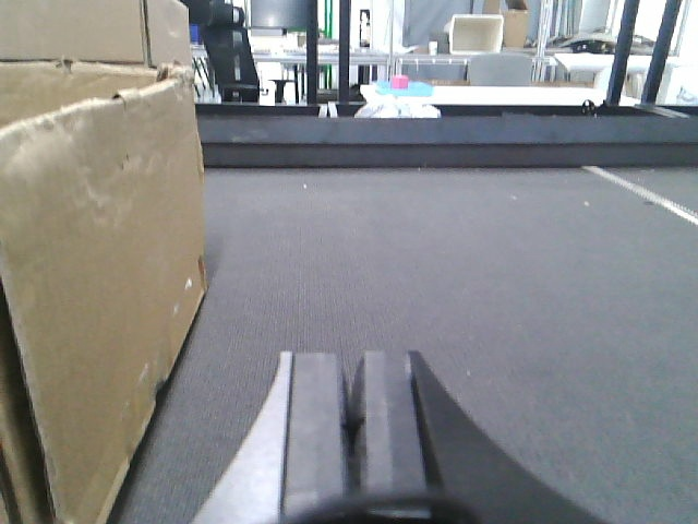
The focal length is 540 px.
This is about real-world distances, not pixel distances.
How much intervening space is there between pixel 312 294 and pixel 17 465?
1.051ft

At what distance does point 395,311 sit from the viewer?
47.0cm

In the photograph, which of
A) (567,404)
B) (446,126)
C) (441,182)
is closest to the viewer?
(567,404)

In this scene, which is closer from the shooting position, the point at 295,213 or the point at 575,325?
the point at 575,325

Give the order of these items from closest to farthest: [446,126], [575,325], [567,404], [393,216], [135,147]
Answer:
[135,147] → [567,404] → [575,325] → [393,216] → [446,126]

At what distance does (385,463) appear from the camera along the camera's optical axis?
80 mm

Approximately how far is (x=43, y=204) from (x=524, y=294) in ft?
1.373

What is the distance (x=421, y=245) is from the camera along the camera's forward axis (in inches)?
24.19

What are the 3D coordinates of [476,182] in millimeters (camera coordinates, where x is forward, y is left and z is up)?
(859, -203, 97)

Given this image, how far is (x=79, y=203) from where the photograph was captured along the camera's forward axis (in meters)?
0.228

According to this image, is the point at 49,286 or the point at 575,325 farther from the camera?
the point at 575,325

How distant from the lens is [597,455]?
31.6 centimetres

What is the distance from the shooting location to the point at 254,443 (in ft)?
0.276

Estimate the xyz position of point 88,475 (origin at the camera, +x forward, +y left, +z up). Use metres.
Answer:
(0.240, 0.115, -0.103)

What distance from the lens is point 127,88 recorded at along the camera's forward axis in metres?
0.403

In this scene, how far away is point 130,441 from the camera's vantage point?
0.299 meters

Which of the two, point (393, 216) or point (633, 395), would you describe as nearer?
point (633, 395)

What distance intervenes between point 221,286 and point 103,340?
26.3 centimetres

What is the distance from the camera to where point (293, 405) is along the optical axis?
9.2 cm

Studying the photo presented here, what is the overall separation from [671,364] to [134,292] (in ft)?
1.245

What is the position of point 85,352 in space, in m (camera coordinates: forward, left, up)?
(0.233, 0.114, -0.047)

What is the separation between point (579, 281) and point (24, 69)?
1.687 ft

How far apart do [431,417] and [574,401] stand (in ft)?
1.035
